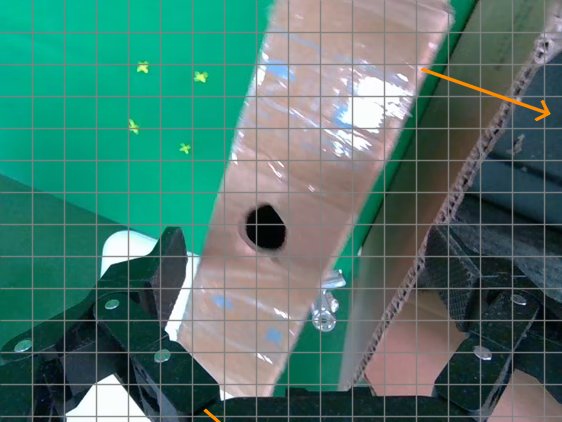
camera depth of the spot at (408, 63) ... 116 mm
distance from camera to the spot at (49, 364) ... 86 mm
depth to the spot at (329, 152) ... 130 mm
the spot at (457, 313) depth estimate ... 122 mm
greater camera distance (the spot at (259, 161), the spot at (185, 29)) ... the spot at (185, 29)
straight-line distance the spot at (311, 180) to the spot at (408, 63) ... 48 mm
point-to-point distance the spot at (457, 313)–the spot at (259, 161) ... 84 mm
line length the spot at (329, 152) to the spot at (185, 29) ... 279 mm
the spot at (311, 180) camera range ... 135 mm
